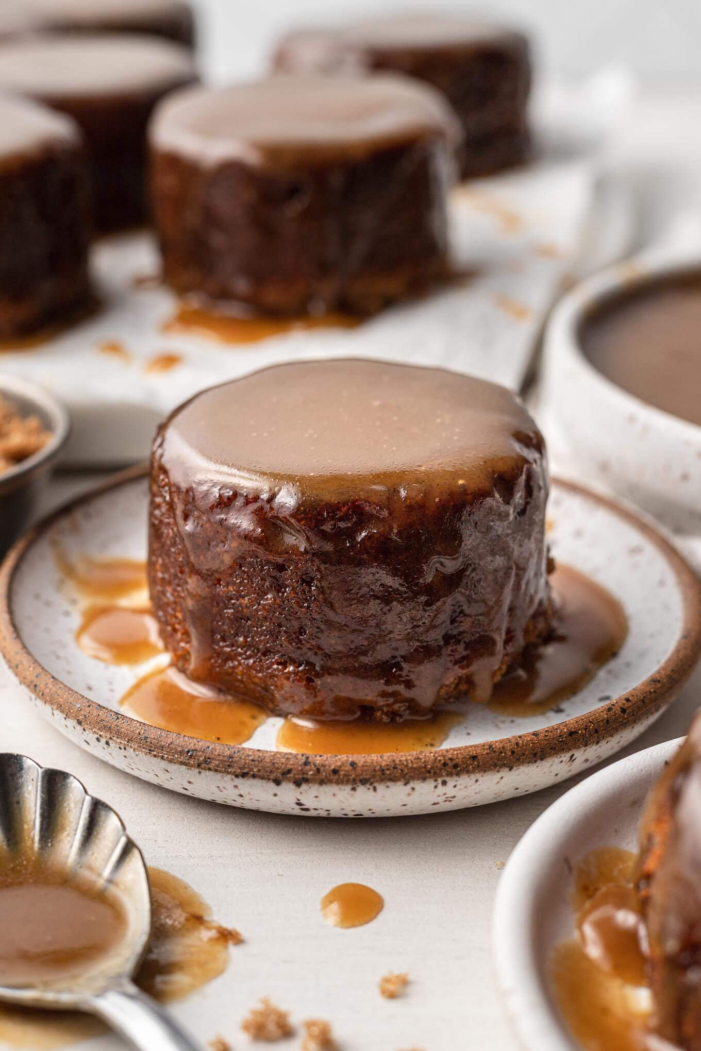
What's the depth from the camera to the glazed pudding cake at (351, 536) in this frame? ~0.338 m.
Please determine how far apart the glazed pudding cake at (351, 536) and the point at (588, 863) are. ~0.073 m.
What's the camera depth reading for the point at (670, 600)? ~0.376 m.
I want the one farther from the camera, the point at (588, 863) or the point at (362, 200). The point at (362, 200).
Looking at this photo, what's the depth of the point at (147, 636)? ~0.378 m.
